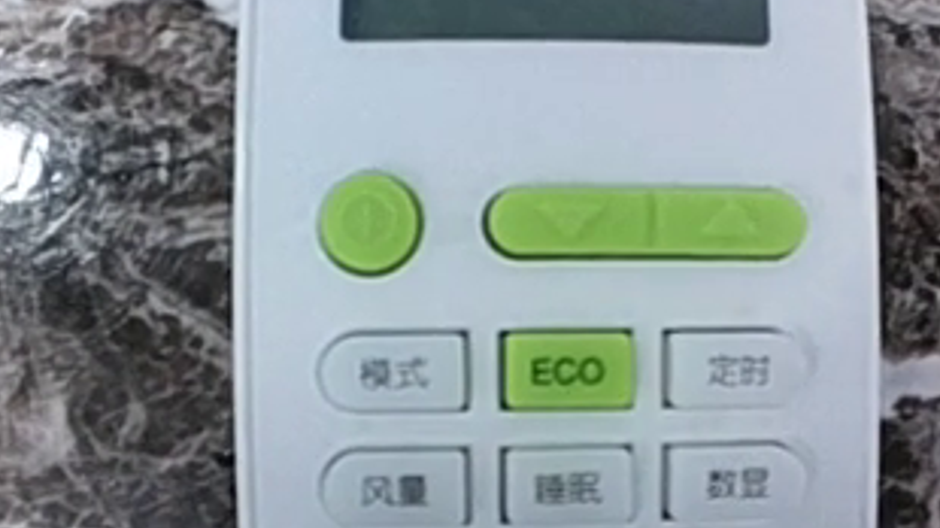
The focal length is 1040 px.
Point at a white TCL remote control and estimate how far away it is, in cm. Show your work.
Pixel: (553, 377)
Edges: (238, 367), (874, 367)
Apparent size = 874 − 238 = 636 px
Real size ≈ 5.4 cm
Distance from the camera = focal length × real size ÷ apparent size = 1040 × 5.4 ÷ 636 = 8.8 cm
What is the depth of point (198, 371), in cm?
9.9
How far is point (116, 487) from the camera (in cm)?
9.9
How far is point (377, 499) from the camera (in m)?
0.084
